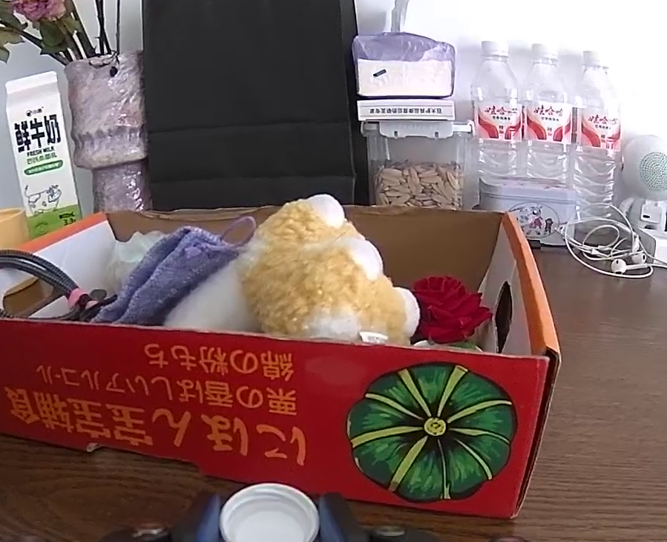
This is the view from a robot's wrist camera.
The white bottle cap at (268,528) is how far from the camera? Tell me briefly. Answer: 12.4 cm or so.
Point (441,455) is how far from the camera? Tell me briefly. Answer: 18.5 cm or so.
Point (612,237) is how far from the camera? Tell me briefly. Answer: 56.4 cm or so.
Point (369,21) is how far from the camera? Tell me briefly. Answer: 65.8 cm or so.
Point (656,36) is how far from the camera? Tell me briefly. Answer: 58.0 cm or so.
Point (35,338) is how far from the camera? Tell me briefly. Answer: 21.1 cm or so.
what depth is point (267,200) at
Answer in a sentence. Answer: I'd say 63.9 cm.
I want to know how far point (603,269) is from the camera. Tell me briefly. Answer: Close to 49.8 cm.
